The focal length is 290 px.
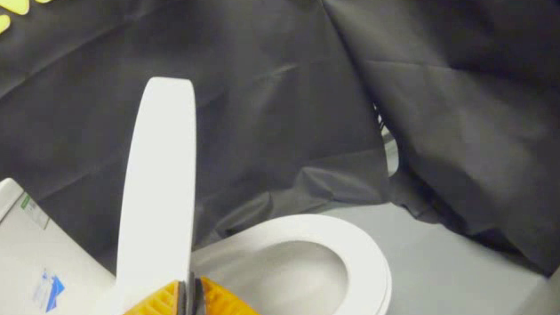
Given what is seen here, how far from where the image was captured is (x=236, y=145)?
106.3 cm

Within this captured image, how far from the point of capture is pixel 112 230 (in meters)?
0.94

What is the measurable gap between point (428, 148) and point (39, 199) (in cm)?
132.9

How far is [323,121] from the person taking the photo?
1117 millimetres

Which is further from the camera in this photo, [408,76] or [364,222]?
[364,222]

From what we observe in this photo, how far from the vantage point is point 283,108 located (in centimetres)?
108.4

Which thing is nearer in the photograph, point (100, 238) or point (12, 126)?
point (12, 126)

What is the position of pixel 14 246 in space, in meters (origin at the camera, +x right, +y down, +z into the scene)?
(-0.374, 0.153, 0.262)

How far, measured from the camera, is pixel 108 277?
1.491ft

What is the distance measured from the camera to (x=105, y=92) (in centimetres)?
73.7

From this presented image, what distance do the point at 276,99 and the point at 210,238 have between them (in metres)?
0.70

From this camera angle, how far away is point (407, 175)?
1159mm

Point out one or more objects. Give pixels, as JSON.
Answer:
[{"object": "raised white plastic toilet lid", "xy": [157, 182]}]

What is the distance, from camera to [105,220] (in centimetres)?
90.6

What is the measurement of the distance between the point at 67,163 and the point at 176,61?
1.762 feet

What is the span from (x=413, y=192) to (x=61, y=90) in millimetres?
1335

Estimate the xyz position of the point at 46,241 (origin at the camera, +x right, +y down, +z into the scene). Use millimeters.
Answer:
(-383, 168, 344)
